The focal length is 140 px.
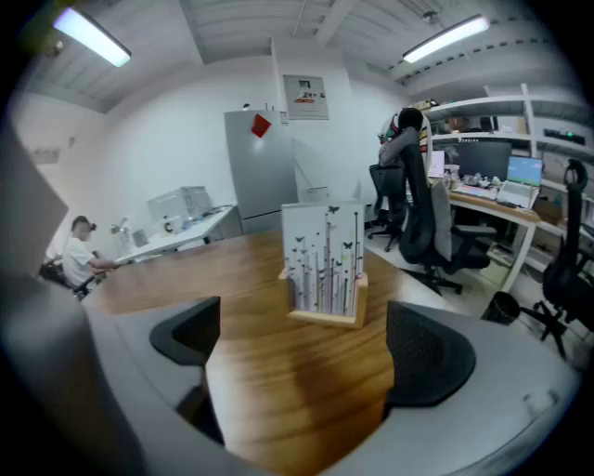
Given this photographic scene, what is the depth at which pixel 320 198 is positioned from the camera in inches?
65.47

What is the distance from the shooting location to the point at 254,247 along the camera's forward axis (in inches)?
15.63

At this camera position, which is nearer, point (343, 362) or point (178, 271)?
point (343, 362)

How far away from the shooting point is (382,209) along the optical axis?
5.086 ft

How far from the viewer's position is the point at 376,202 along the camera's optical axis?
1.69m

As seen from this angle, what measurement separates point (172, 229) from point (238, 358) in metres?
0.80

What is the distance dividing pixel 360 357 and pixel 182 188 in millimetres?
1103

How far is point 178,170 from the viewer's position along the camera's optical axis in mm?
1277

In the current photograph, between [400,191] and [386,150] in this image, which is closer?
[386,150]

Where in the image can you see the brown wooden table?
(278, 372)

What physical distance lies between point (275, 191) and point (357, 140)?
4.590 ft

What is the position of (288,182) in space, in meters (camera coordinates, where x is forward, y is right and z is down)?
(1.163, -0.084, -0.458)

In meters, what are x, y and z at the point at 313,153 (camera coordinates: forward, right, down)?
(1.473, 0.176, -0.941)

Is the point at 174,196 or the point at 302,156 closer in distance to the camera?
the point at 174,196

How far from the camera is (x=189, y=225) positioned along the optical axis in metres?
0.74

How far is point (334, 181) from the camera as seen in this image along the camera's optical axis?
165.2 centimetres

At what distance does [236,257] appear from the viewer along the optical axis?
349mm

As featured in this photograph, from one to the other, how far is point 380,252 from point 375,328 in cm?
169.7

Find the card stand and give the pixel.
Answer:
(324, 263)
